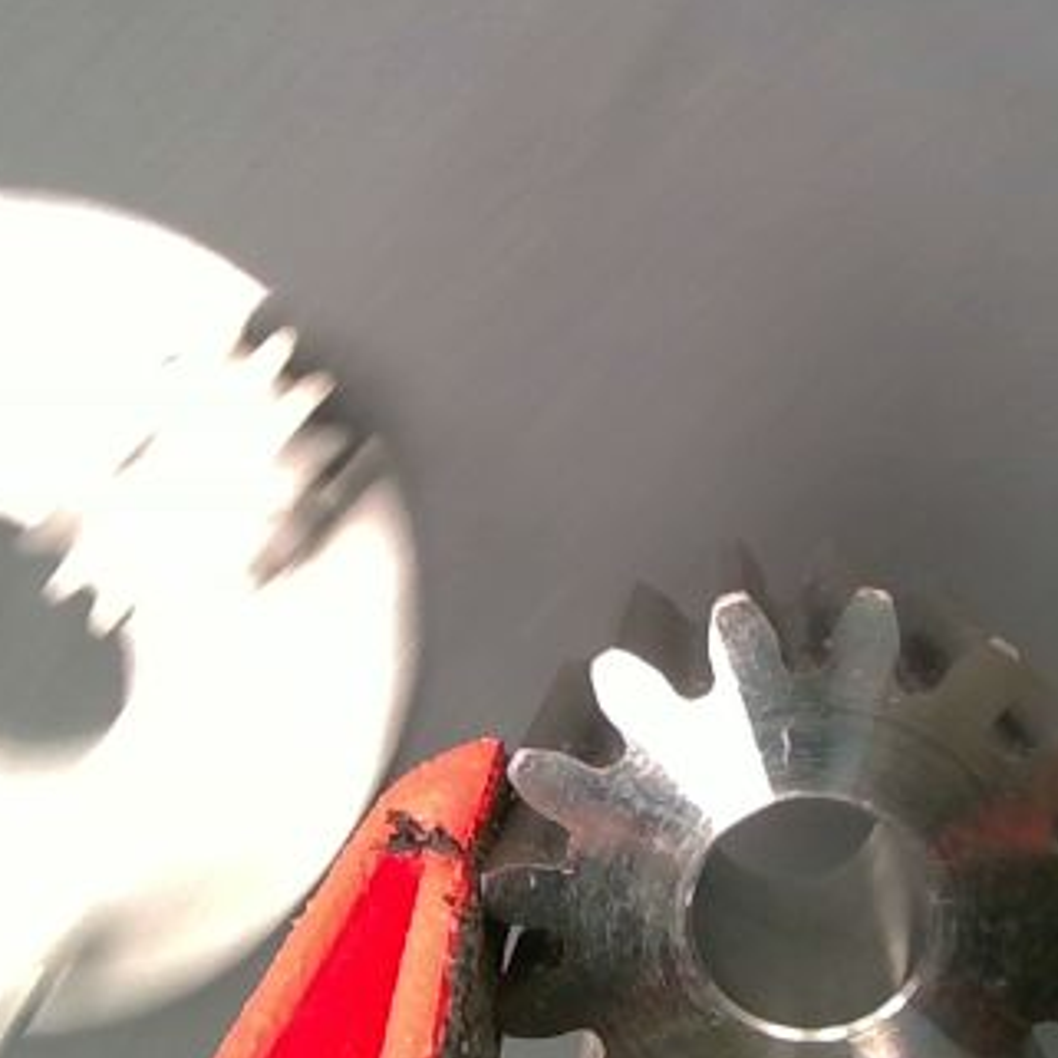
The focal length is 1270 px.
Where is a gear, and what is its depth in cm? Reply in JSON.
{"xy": [805, 901], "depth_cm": 8.9}
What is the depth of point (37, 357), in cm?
19.8
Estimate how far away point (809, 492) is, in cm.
21.0
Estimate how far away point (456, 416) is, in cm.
20.7
